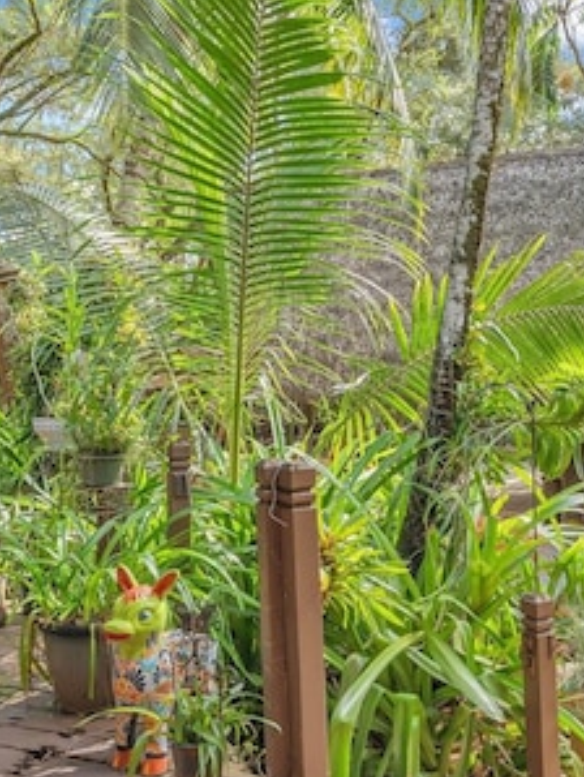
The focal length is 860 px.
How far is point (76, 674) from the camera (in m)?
2.434
